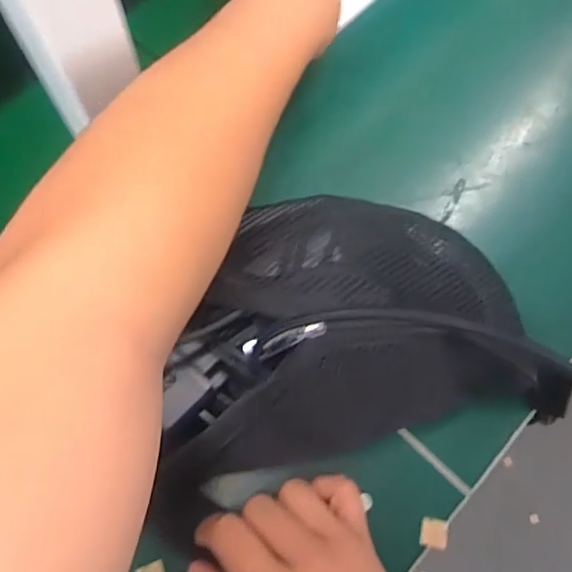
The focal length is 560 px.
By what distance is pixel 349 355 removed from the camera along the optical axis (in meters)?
0.30

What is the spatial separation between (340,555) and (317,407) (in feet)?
0.26

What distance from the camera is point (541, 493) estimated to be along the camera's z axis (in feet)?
3.59

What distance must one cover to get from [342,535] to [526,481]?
3.061 feet

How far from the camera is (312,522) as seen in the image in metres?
0.31

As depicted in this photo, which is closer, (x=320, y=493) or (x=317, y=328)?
(x=317, y=328)

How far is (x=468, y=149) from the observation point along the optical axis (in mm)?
551

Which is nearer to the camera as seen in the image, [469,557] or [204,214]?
[204,214]

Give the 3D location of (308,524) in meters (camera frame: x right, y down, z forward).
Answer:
(0.012, 0.131, 0.308)

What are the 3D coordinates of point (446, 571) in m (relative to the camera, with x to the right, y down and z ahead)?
(0.295, 0.524, 1.036)

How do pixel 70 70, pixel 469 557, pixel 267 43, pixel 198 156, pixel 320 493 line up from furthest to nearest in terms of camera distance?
pixel 469 557
pixel 320 493
pixel 267 43
pixel 70 70
pixel 198 156

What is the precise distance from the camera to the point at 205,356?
29.7 cm

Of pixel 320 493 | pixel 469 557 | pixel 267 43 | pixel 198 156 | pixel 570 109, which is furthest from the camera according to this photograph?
pixel 469 557

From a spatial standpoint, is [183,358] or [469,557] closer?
[183,358]

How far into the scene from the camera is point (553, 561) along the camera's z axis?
1.05m

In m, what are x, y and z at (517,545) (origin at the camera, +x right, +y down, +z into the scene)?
(0.434, 0.487, 1.060)

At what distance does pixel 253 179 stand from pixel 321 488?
18.6 cm

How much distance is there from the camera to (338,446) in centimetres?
31.2

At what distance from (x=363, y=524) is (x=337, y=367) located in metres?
0.10

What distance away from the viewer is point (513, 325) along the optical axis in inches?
13.51

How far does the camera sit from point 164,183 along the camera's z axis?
209 millimetres

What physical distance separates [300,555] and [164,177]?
0.669ft

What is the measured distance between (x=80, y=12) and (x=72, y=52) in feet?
0.07
